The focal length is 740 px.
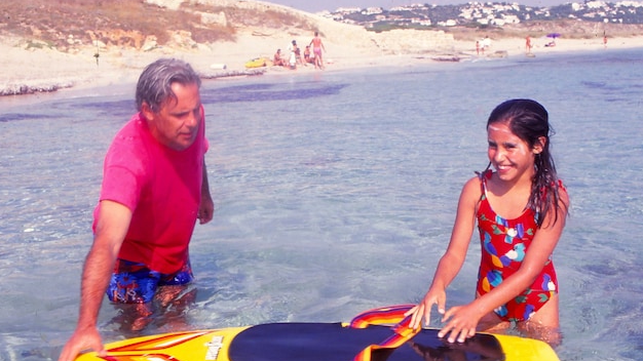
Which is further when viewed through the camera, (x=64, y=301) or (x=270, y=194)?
(x=270, y=194)

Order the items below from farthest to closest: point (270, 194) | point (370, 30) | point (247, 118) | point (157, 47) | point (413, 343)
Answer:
point (370, 30) > point (157, 47) > point (247, 118) > point (270, 194) > point (413, 343)

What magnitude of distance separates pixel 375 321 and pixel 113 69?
20418mm

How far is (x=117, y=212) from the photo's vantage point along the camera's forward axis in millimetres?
2956

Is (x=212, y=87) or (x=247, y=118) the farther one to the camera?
(x=212, y=87)

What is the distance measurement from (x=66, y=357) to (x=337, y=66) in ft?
91.0

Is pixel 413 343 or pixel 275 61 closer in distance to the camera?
pixel 413 343

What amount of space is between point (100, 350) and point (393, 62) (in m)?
29.7

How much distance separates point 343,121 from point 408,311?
9707 mm

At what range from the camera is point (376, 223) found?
618 centimetres

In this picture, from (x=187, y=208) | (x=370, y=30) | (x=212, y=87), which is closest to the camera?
(x=187, y=208)

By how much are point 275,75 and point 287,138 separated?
589 inches

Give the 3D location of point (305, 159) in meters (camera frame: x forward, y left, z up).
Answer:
(9.01, 0.19, 0.26)

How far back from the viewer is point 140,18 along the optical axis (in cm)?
3044

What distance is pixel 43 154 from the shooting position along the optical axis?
9.50 meters

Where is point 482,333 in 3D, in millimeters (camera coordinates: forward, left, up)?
(2953, -641, -613)

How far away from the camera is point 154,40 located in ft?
90.0

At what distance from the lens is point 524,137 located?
119 inches

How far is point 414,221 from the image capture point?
6196mm

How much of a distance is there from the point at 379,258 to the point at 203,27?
29.4m

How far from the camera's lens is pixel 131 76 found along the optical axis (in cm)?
2087

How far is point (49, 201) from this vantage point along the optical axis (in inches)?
275

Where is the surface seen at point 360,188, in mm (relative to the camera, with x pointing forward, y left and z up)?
(7465, -388, -78)
